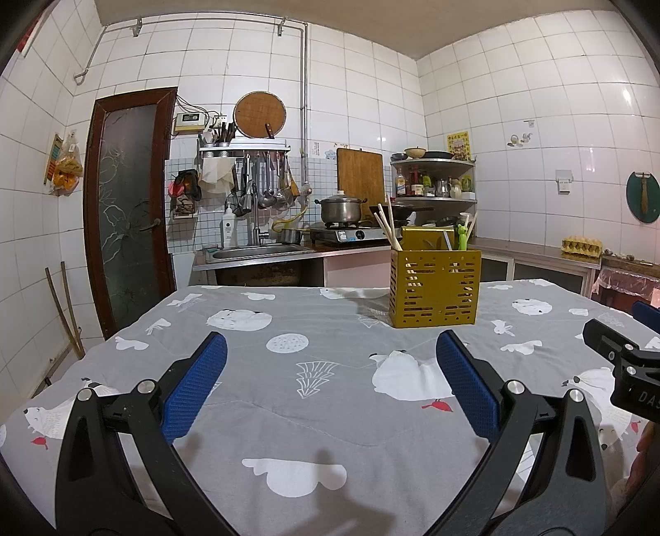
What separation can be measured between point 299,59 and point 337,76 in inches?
13.84

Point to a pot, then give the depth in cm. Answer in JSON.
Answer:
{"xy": [340, 210], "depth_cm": 146.4}

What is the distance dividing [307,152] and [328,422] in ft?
5.771

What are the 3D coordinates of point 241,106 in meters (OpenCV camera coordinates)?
(-0.597, -1.044, 1.406)

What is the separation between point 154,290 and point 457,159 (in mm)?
2637

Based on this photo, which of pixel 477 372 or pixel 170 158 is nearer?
pixel 477 372

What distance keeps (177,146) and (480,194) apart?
7.624 feet

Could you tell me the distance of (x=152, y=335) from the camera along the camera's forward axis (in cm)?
32.8

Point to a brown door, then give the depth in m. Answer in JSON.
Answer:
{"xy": [123, 206], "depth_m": 1.194}

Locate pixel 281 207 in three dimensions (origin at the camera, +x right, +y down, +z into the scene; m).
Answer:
(-0.322, -0.365, 1.635)

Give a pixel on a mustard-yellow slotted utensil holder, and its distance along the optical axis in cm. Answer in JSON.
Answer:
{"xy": [435, 289], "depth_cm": 39.0}

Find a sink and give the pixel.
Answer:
[255, 252]

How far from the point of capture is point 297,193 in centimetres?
164.2

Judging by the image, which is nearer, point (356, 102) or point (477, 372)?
point (477, 372)

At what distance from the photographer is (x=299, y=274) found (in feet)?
4.244

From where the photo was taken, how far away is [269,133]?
5.031 ft

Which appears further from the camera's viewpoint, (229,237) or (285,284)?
(229,237)

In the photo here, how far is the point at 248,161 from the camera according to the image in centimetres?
146.2

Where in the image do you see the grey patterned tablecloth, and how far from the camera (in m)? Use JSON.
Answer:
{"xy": [313, 396], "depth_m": 0.242}

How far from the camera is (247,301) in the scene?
52.4cm

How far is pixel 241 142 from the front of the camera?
4.700 feet

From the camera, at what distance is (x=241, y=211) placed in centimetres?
151.4
